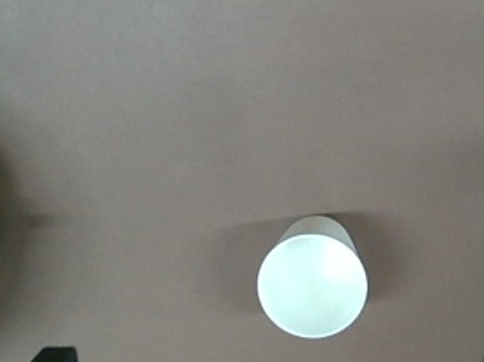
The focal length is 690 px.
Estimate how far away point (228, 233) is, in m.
0.563
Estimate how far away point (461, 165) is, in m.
0.549
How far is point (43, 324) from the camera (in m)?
0.580
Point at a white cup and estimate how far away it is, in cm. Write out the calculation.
Position in the image: (311, 276)
Opposite edges: (279, 327), (350, 239)
Span in pixels = √((350 - 279)² + (327 - 239)²) = 113 px
Real span ≈ 8.0 cm
Depth = focal length · real span / span in pixels = 690 · 8.0 / 113 = 48.8 cm
